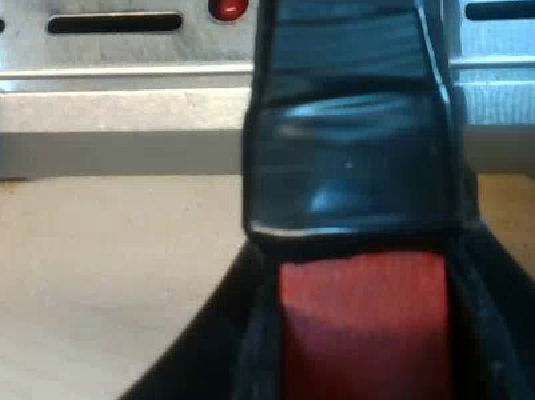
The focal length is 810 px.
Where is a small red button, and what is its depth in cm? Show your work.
Position in the image: (227, 2)
Edges: (208, 2), (250, 2)
Apparent size = 250 − 208 = 42 px
Actual size ≈ 1.1 cm
Distance = focal length × actual size / apparent size = 810 × 1.1 / 42 = 21.2 cm
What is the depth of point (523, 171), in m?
0.22
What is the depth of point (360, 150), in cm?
9.3
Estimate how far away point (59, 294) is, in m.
0.25
